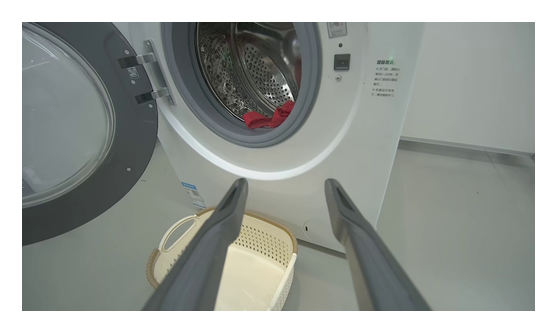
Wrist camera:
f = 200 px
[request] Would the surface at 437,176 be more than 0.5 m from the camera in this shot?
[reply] yes
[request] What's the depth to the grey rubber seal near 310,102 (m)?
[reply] 0.315 m
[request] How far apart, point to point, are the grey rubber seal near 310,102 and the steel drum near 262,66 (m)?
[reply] 0.446 m
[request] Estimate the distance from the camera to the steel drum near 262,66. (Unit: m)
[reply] 0.678 m
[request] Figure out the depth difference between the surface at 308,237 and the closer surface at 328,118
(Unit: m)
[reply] 0.176 m
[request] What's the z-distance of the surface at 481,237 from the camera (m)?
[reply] 0.504 m
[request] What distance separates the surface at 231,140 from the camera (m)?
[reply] 0.438 m
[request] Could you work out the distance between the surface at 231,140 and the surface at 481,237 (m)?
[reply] 0.697 m
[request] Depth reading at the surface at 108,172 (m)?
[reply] 0.369 m
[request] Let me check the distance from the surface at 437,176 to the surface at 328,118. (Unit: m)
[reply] 0.649 m
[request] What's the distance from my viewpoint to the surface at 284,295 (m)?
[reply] 0.372 m
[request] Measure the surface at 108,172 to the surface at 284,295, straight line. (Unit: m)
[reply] 0.407 m
